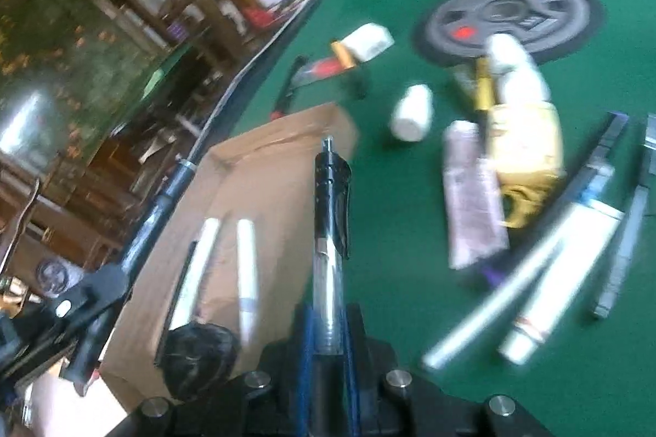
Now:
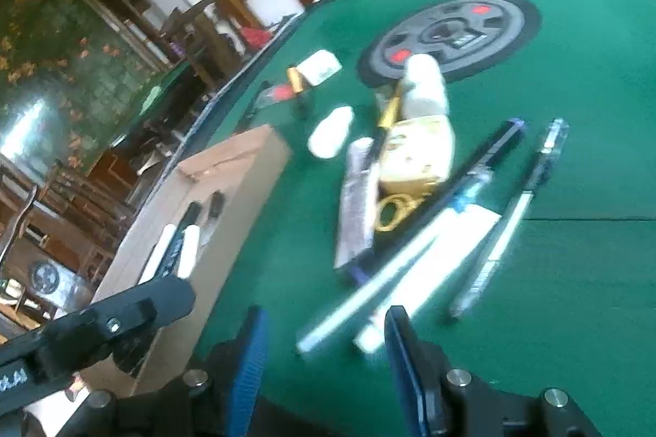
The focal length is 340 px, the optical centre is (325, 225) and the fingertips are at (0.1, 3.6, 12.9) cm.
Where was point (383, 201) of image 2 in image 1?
[500, 193]
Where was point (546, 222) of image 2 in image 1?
out of view
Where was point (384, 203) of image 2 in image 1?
[502, 195]
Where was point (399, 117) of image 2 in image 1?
[497, 100]
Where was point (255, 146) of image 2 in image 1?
[313, 127]
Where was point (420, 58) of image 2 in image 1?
[502, 38]
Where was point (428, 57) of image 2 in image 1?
[510, 37]
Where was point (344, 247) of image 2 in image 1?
[462, 244]
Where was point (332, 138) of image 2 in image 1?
[416, 120]
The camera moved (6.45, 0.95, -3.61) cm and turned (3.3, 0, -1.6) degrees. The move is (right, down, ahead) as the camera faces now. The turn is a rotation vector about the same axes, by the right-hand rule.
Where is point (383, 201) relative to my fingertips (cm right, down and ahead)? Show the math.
In image 1: (500, 193)
Lens distortion: too large to triangulate
Depth ≈ 20.7 cm
Right of the camera = (x - centre x) * depth / focal length = (383 - 325) * 20.7 / 340 = 3.5 cm
Down from the camera = (y - centre y) * depth / focal length = (201 - 225) * 20.7 / 340 = -1.5 cm
From the fingertips = (right, down, depth) - fingertips = (3.5, -1.5, 20.7) - (0.1, 3.6, 12.9) = (3.4, -5.1, 7.8) cm
Between the fingers? no
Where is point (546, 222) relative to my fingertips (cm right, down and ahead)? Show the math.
In image 1: out of view, so can't triangulate
Depth ≈ 14.9 cm
Right of the camera ≈ 11.4 cm
Down from the camera ≈ -0.2 cm
From the fingertips = (right, down, depth) - fingertips = (11.4, -0.2, 14.9) - (0.1, 3.6, 12.9) = (11.3, -3.8, 2.0) cm
Between the fingers? no
